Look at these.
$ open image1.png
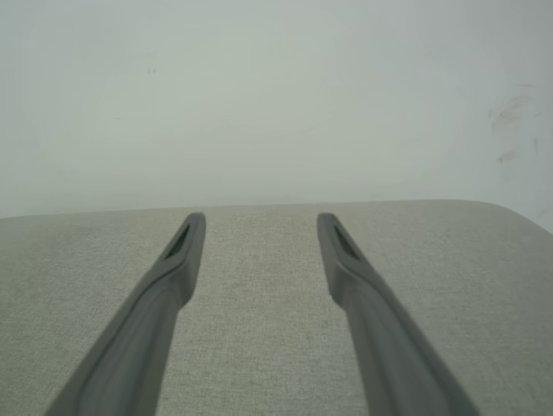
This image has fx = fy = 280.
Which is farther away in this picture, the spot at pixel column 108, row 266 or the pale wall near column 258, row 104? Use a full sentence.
Of the spot at pixel column 108, row 266 and the pale wall near column 258, row 104, the more remote from the camera is the pale wall near column 258, row 104.
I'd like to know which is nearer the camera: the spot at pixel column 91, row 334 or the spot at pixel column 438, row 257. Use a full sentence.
From the camera's viewpoint, the closer of the spot at pixel column 91, row 334 and the spot at pixel column 438, row 257 is the spot at pixel column 91, row 334.
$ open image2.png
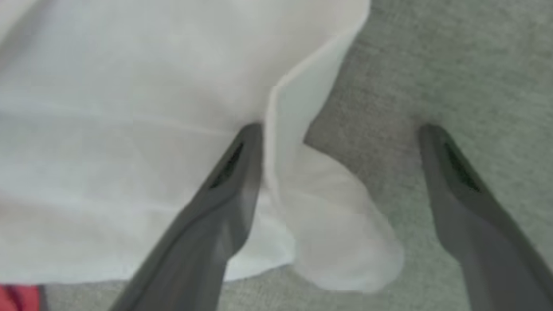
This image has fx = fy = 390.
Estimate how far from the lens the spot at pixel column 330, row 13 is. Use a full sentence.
From the viewpoint of this photo, the spot at pixel column 330, row 13 is 8.0cm away.
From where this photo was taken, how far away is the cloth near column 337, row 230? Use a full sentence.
The cloth near column 337, row 230 lies at roughly 10.5cm from the camera.
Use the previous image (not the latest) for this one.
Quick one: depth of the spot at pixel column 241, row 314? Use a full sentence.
The depth of the spot at pixel column 241, row 314 is 27.4cm.
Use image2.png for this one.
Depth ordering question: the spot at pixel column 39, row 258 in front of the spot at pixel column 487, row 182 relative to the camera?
no
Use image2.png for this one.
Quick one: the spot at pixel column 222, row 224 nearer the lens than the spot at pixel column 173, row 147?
yes
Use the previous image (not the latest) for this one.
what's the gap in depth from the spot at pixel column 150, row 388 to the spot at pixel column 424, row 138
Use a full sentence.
The front-to-back separation from the spot at pixel column 150, row 388 back to the spot at pixel column 424, row 138 is 55.7cm.
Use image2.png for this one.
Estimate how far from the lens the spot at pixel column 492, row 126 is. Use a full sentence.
The depth at the spot at pixel column 492, row 126 is 8.7cm.
